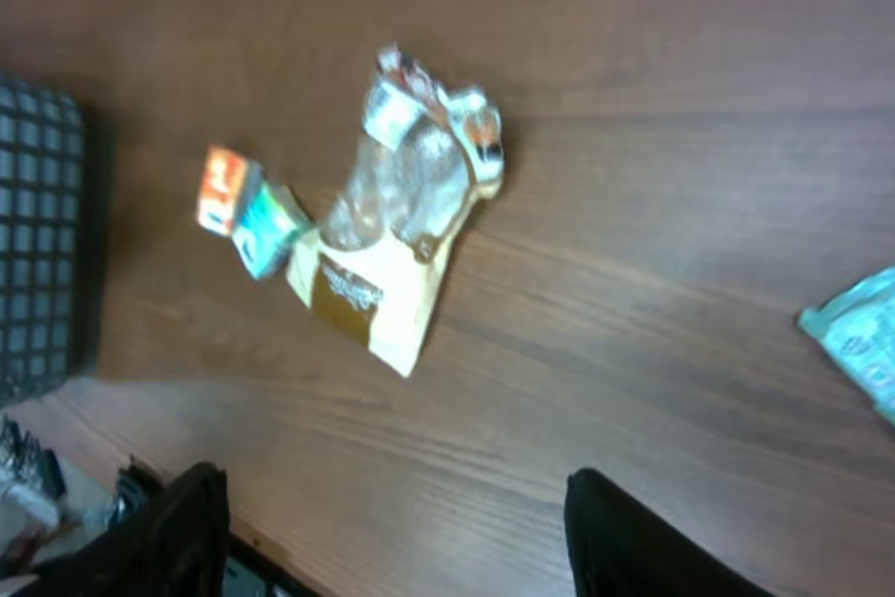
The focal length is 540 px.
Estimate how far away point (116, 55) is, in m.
0.62
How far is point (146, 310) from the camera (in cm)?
61.2
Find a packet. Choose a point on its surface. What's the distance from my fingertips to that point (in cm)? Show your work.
Where the fingertips would meet: pixel (408, 493), depth ≈ 9.5 cm
Packet: pixel (368, 264), depth ≈ 42.1 cm
Forward = object depth - fingertip depth = 42.1 - 9.5 = 32.6 cm
Right of the fingertips ≈ -3.2 cm
Down from the fingertips ≈ -6.0 cm
Distance = √(forward² + right² + down²) = √(32.6² + (-3.2)² + (-6.0)²) = 33.3 cm
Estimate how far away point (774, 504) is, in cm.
32.0
